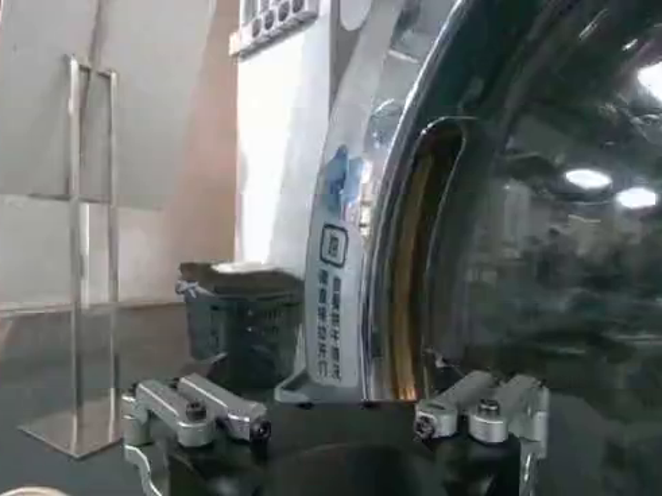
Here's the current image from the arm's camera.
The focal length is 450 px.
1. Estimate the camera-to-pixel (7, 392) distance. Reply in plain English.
The camera is 150.2 cm from pixel (7, 392).
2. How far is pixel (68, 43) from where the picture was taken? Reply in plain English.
Around 114.6 cm.
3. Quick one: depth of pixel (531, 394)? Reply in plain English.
That's 15.1 cm.
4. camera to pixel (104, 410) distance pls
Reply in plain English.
Depth: 133.9 cm.
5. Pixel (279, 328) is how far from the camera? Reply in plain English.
Around 154.8 cm.
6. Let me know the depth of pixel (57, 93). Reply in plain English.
It's roughly 115.8 cm from the lens.
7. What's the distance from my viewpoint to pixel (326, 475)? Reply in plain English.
I'd say 10.9 cm.
